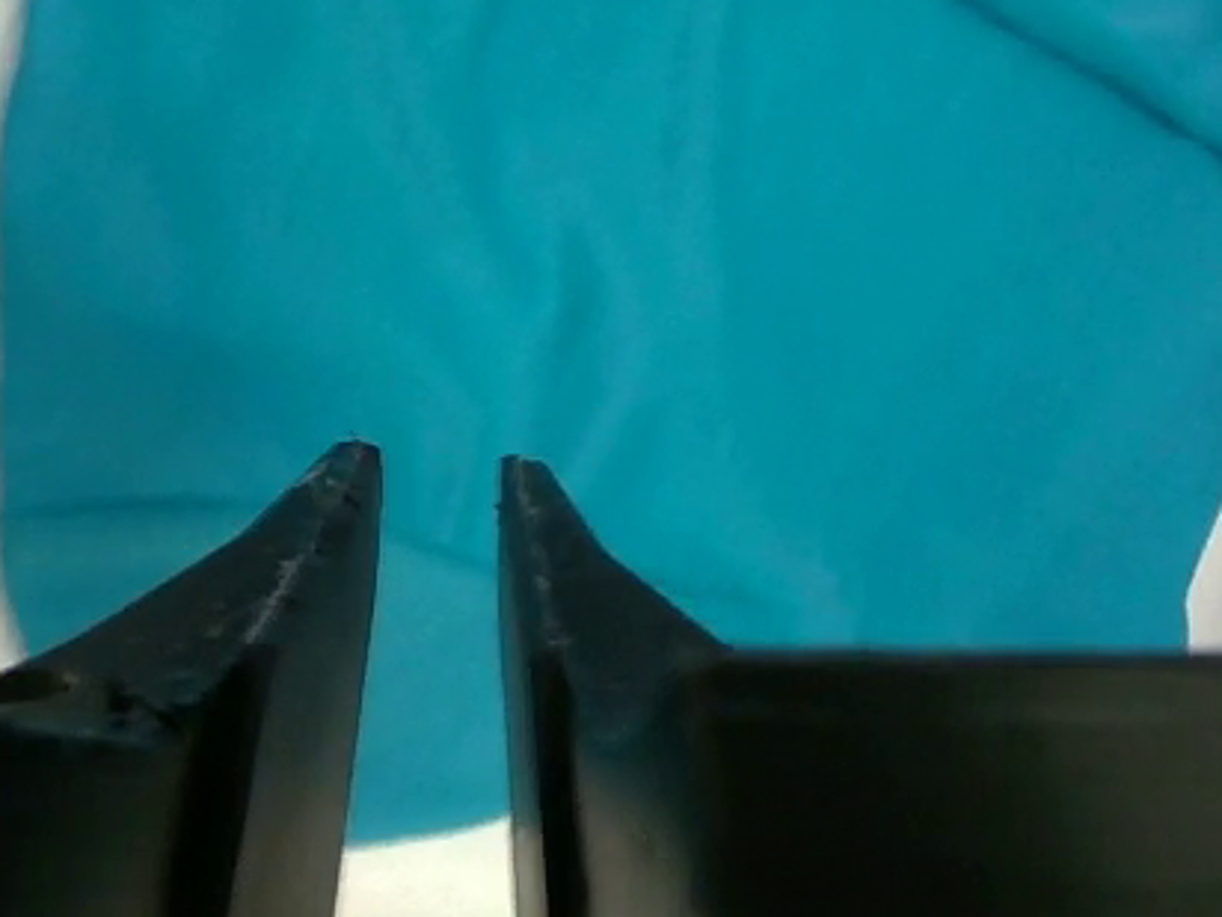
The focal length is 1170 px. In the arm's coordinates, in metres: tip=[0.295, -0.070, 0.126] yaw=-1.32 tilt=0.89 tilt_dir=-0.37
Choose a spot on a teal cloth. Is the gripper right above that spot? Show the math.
Teal cloth: at (728, 69)
Spot straight below the gripper: (137, 338)
Offset right in the image ≈ 0.162 m
Offset up in the image ≈ 0.058 m
Image right, in the arm's axes = (cos(yaw), sin(yaw)) = (cos(-1.32), sin(-1.32)) = (0.248, -0.969)
Image up, in the arm's axes = (-sin(yaw), cos(yaw)) = (0.969, 0.248)
Move = offset right × image right + offset up × image up = 0.162 × (0.248, -0.969) + 0.058 × (0.969, 0.248) = (0.096, -0.143) m
New position = tip + move = (0.295, -0.070) + (0.096, -0.143) = (0.391, -0.213) m
Distance to move = √(0.096² + (-0.143)²) = 0.172 m
Lined up (within 0.02 m)? 0.172 ≥ 0.02, so no
